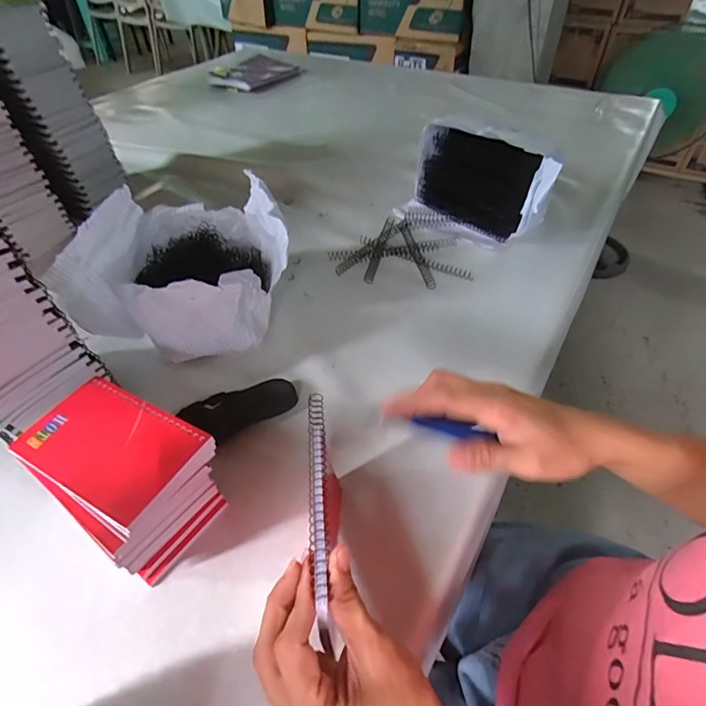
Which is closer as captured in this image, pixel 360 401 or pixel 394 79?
pixel 360 401

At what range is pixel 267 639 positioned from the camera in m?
0.230

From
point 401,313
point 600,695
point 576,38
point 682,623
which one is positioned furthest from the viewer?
point 576,38

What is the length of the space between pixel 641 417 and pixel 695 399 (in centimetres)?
20.6

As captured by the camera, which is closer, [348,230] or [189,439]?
[189,439]

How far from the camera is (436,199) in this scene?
26.45 inches

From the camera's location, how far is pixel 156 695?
0.290 metres

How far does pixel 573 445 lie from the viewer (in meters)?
0.280

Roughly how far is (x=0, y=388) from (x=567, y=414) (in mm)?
424

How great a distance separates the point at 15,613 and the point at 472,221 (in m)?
0.654

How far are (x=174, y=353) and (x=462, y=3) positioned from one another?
60.82 inches

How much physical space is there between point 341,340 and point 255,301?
10.5 cm

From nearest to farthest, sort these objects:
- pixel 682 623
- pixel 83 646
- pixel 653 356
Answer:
1. pixel 682 623
2. pixel 83 646
3. pixel 653 356

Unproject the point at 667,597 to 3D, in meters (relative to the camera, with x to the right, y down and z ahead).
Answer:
(0.183, 0.143, 0.256)

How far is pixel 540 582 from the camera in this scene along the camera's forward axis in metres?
0.437

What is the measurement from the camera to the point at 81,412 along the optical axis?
0.346 meters

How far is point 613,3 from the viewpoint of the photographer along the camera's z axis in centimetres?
187.2

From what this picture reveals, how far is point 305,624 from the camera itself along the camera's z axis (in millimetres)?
226

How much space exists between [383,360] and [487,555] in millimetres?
235

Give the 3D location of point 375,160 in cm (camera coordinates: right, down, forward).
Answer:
(4.1, -35.1, 80.0)

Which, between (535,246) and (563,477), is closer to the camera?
(563,477)

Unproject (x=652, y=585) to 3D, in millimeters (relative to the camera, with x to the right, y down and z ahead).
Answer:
(189, 146, 276)

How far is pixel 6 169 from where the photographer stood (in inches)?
23.08
